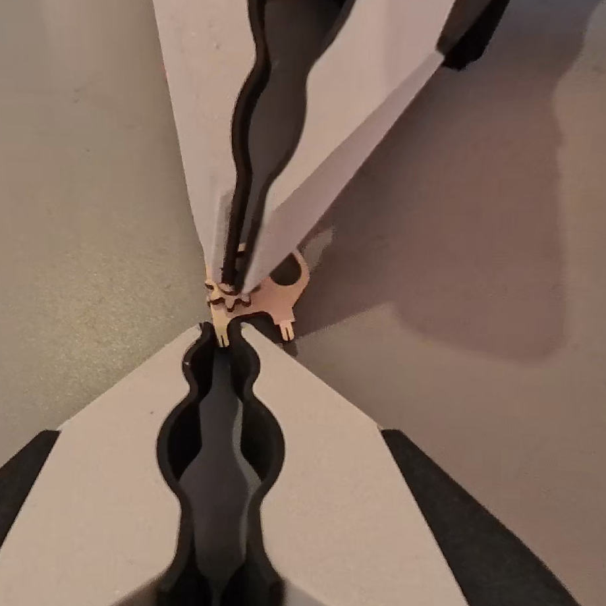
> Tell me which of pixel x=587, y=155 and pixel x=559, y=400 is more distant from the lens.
Pixel x=587, y=155
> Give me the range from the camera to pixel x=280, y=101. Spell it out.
One hundred eighty-eight millimetres
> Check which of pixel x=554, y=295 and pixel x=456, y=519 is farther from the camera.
Pixel x=554, y=295
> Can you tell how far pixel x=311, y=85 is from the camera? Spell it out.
One hundred nineteen millimetres
